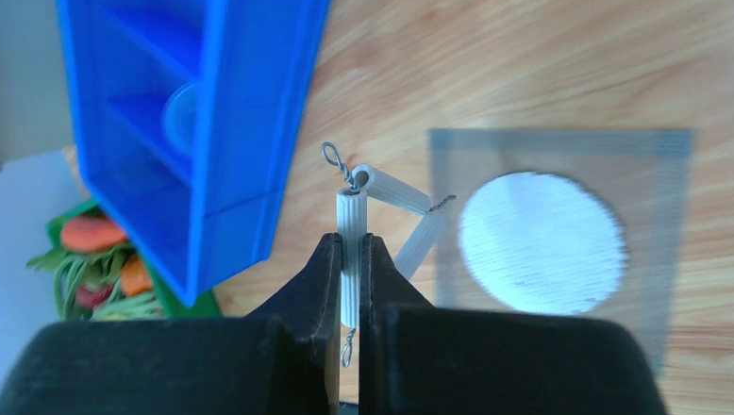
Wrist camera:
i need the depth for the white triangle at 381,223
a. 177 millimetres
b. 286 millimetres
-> b
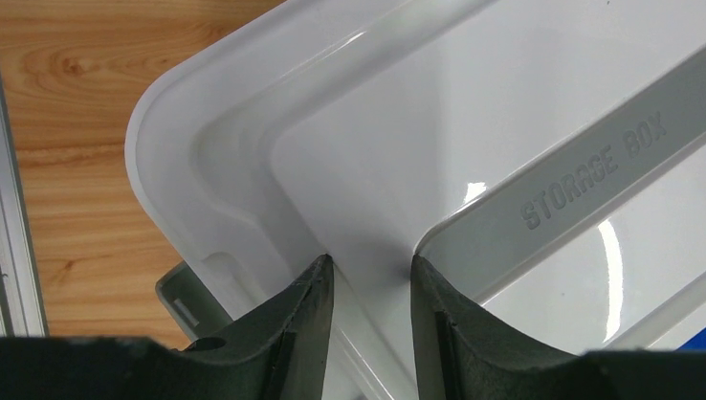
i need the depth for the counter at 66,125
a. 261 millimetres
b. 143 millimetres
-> a
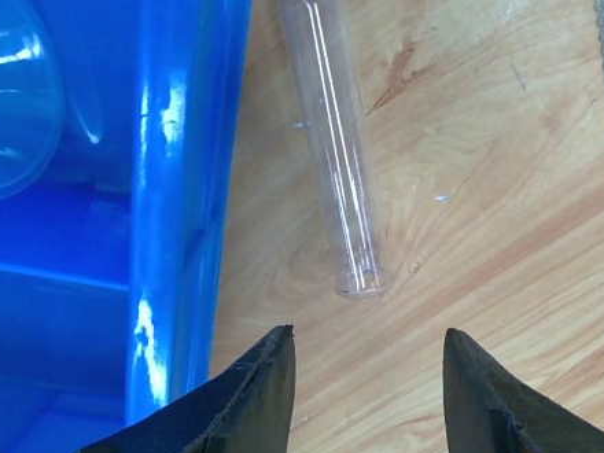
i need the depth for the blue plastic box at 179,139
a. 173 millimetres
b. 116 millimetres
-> b
